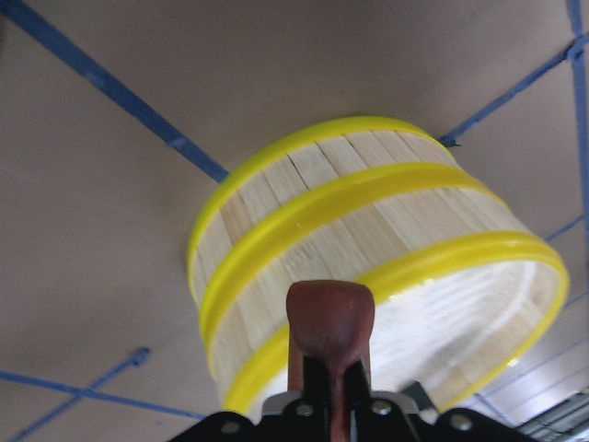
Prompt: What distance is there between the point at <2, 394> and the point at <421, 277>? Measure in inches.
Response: About 13.7 in

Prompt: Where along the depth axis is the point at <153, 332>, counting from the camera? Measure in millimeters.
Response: About 352 mm

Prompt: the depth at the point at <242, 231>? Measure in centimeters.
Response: About 24.3 cm

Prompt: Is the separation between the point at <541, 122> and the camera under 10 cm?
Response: No

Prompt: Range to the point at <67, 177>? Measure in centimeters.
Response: About 23.6 cm

